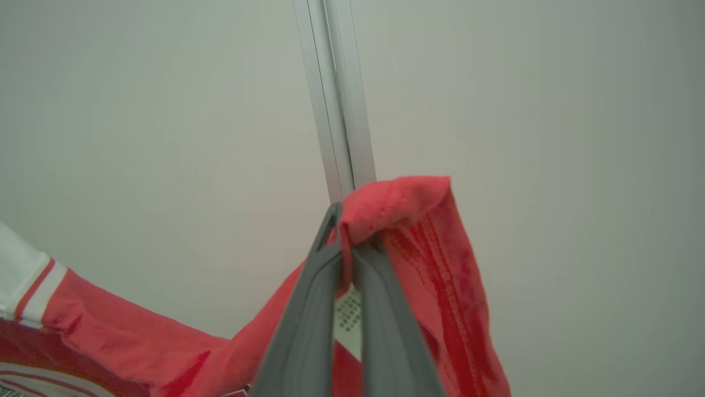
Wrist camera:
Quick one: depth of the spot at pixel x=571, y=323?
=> 0.333 m
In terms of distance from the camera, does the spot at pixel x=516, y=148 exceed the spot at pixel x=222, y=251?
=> Nope
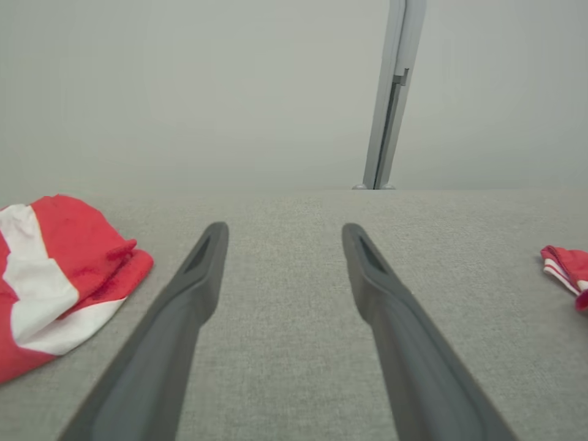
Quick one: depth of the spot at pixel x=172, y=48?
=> 0.553 m
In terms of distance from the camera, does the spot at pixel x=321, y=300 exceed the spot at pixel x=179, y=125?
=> Nope
